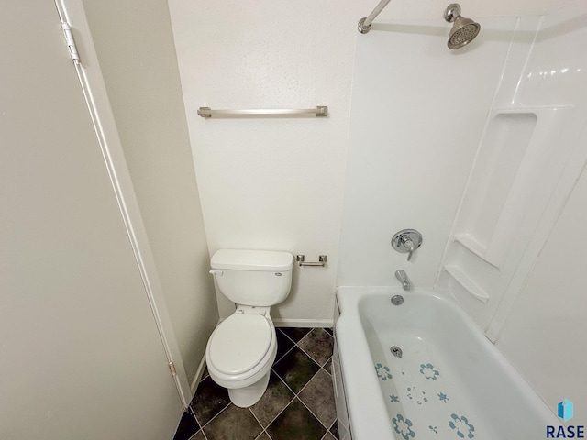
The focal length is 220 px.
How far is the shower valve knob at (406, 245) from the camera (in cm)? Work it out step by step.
Endpoints: (414, 229), (398, 252)
True span: about 17.0 cm
Span in the image = sqrt((414 - 398)^2 + (252 - 229)^2) = 28 px
Distance from the camera = focal length * true span / span in the image = 220 * 17.0 / 28 = 133.6 cm
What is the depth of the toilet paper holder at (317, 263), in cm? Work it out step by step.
Endpoints: (296, 260), (327, 260)
True span: about 20.2 cm
Span in the image = 327 - 296 = 31 px
Distance from the camera = focal length * true span / span in the image = 220 * 20.2 / 31 = 143.4 cm
